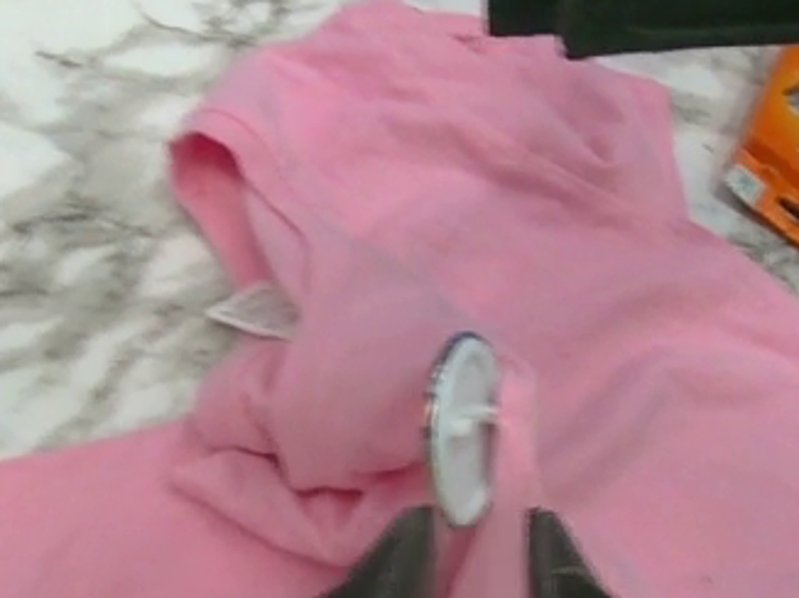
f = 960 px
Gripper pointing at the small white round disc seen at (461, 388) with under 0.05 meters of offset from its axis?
Yep.

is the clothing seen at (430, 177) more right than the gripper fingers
Nope.

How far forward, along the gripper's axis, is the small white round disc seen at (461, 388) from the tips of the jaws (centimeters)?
5.3 centimeters.

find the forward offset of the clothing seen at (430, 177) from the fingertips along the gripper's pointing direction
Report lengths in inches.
11.1 inches.

